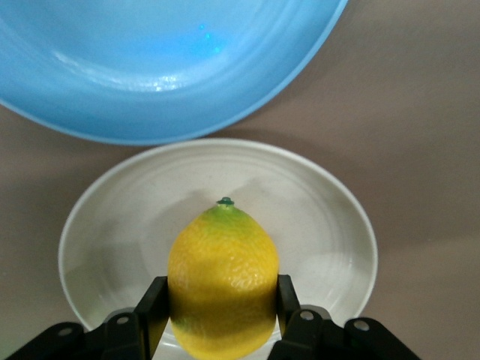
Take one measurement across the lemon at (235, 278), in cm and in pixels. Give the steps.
Actual size ≈ 5.5 cm
Edges: (167, 278), (277, 278)
Size in pixels = 277 - 167 = 110 px
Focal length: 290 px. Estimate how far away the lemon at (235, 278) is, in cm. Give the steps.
Distance from the camera = focal length × actual size / size in pixels = 290 × 5.5 / 110 = 14.5 cm
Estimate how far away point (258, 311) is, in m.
0.137
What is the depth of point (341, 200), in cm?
16.5
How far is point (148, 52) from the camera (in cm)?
13.7
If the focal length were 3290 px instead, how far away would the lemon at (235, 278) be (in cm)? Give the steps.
Distance from the camera = focal length × actual size / size in pixels = 3290 × 5.5 / 110 = 164.5 cm
